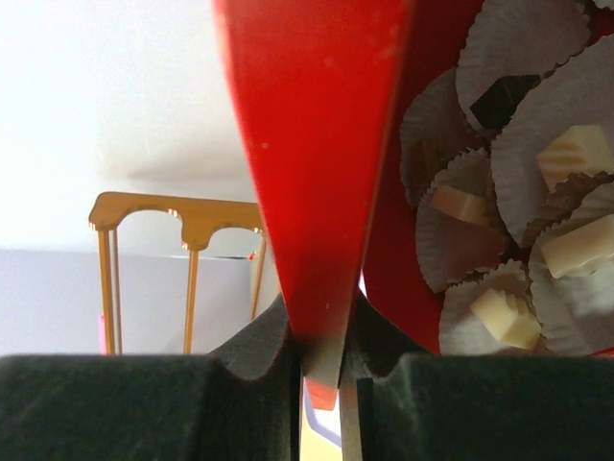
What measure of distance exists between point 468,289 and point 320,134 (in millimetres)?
211

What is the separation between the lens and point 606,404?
31 millimetres

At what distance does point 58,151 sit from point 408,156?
1.890 ft

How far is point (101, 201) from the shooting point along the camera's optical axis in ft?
2.186

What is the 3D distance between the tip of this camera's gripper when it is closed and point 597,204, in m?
0.112

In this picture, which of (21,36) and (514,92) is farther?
(21,36)

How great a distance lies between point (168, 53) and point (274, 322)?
0.489m

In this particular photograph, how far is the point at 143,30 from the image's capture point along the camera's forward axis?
1.536 feet

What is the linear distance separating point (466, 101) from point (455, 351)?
0.150m

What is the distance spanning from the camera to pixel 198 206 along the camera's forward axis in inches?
28.15

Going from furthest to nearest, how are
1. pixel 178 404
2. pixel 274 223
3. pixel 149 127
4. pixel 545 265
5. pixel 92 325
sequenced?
pixel 92 325 > pixel 149 127 > pixel 545 265 > pixel 274 223 > pixel 178 404

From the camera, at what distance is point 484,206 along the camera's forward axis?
0.743 feet

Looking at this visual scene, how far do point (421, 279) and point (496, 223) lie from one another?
7.4cm

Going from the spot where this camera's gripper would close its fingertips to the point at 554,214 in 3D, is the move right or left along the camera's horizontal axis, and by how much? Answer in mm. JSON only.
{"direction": "right", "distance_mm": 101}

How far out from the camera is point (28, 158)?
0.666m

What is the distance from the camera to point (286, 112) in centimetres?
4.3

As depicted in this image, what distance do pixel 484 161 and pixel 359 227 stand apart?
195 millimetres

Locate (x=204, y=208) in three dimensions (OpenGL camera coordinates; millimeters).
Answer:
(-171, 36, -711)

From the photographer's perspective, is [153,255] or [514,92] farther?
[153,255]

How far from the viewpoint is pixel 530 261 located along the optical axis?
0.631 feet

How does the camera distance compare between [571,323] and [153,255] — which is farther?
[153,255]

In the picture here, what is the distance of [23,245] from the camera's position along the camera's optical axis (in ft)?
3.173

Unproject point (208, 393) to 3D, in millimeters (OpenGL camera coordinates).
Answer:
(-9, -15, -37)

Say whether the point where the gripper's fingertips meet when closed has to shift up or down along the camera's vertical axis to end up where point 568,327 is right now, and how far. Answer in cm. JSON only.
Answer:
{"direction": "down", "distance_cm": 2.4}

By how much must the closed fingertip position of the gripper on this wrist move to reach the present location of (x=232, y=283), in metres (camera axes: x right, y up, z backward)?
(-0.197, -0.121, -0.944)

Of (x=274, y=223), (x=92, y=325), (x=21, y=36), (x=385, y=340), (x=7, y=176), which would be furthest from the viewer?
(x=92, y=325)

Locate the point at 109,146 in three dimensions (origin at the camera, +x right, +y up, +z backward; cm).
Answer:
(-30.1, 12.9, -65.2)
